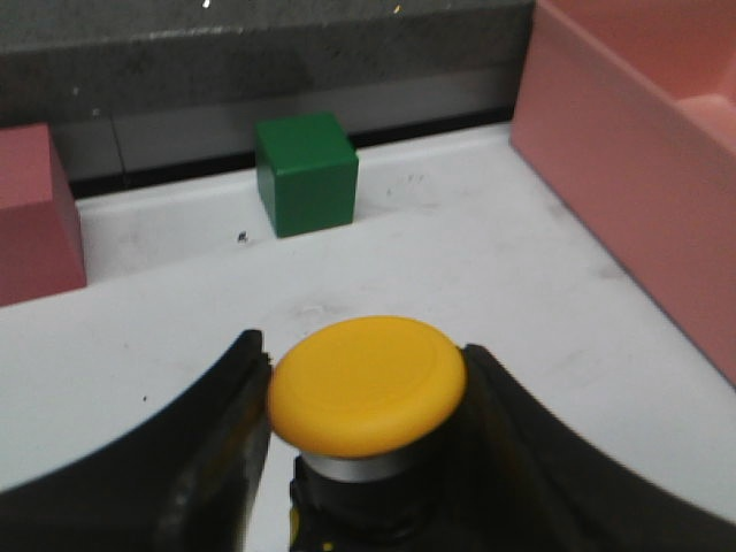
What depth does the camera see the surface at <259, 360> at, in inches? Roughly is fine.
4 inches.
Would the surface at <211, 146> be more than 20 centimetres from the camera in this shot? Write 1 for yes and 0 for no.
1
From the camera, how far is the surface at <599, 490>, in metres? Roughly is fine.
0.07 metres.
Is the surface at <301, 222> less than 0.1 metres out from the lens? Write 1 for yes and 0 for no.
0
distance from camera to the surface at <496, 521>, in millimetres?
90 millimetres.
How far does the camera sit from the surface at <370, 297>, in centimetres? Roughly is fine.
31 centimetres.
